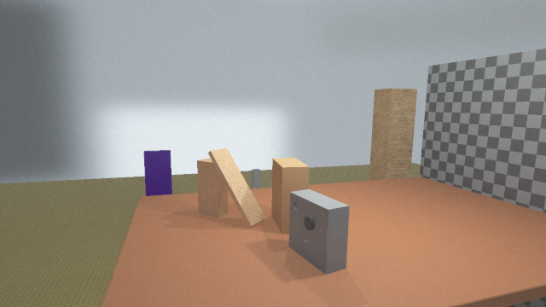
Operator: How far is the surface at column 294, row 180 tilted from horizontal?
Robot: 90 degrees
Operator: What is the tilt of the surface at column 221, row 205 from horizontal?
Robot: 90 degrees
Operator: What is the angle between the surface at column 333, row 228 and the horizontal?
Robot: 90 degrees
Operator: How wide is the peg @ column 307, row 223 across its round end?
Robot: 30 millimeters
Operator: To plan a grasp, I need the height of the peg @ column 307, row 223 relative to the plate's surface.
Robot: 8 millimeters
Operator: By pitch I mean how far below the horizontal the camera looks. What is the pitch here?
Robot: 9 degrees
